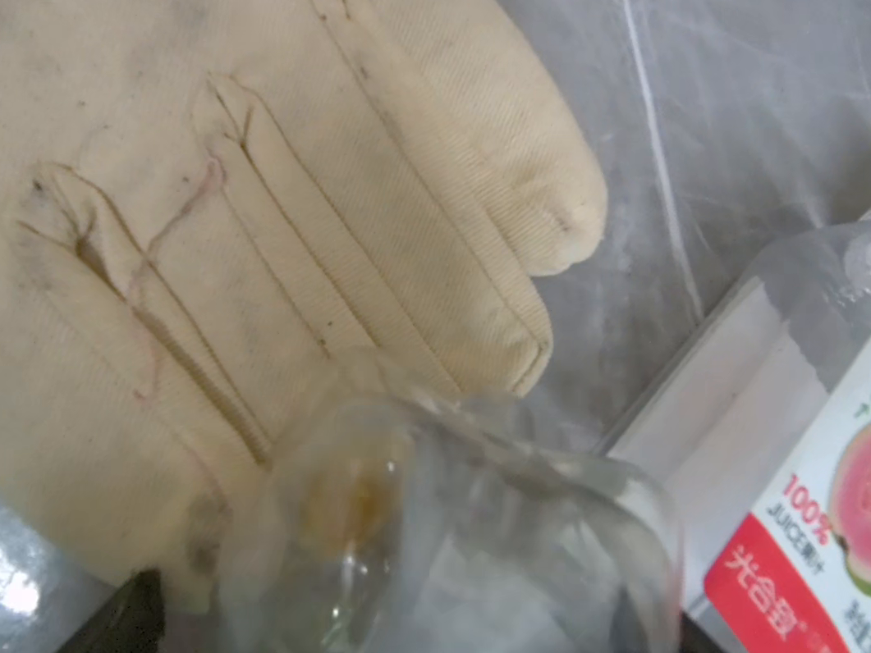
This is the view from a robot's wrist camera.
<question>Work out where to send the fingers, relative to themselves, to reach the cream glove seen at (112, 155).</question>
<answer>Left by 5.0 cm, up by 6.5 cm, forward by 3.9 cm.</answer>
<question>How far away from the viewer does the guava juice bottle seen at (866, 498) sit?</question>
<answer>About 11.1 cm.</answer>
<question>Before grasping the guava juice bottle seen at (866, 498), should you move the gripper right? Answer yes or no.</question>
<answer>Yes.</answer>
